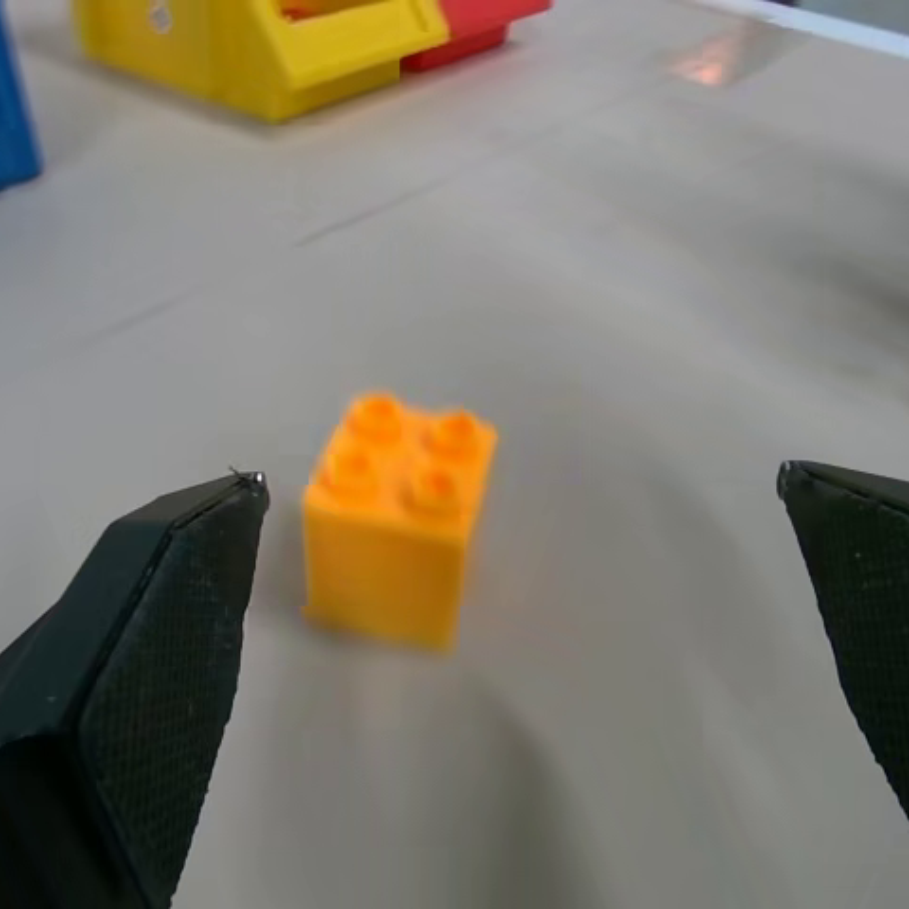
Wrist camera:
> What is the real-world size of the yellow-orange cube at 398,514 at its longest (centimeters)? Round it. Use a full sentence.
At full length, the yellow-orange cube at 398,514 measures close to 5 cm.
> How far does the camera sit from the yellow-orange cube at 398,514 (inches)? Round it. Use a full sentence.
The camera is separated from the yellow-orange cube at 398,514 by 5 in.
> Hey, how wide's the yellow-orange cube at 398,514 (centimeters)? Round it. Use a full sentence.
Width-wise, the yellow-orange cube at 398,514 comes in at 3 cm.
